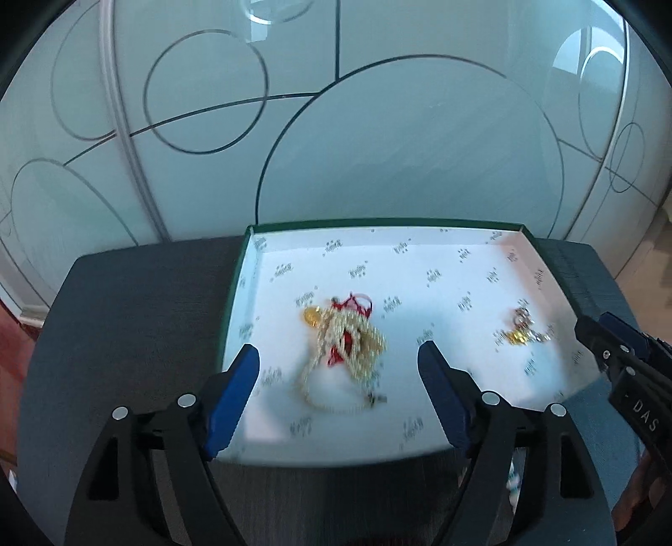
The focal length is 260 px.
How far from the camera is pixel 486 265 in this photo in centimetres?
26.0

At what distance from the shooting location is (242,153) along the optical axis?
24.9cm

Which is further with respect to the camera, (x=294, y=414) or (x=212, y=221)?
(x=212, y=221)

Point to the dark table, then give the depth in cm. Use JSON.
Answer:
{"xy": [126, 319], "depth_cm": 20.4}

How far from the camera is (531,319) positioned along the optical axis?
0.210 meters

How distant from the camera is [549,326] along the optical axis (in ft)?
0.670

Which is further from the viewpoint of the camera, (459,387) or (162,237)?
(162,237)

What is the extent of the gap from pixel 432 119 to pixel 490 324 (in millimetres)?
222

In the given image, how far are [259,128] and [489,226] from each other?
0.928 ft

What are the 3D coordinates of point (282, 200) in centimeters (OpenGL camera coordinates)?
(-6.9, 9.8, -30.3)

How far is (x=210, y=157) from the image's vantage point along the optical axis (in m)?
0.246

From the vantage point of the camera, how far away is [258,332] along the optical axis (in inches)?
8.04

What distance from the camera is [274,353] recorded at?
0.192m

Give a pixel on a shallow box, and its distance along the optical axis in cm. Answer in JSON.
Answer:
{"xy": [252, 229], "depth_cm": 24.6}

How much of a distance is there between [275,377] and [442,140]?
29.6cm

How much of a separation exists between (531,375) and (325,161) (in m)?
0.304

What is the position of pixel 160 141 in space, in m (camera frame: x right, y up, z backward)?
(-0.210, 0.164, -0.216)

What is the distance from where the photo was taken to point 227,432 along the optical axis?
0.230ft

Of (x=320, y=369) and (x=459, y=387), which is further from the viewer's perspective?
(x=320, y=369)
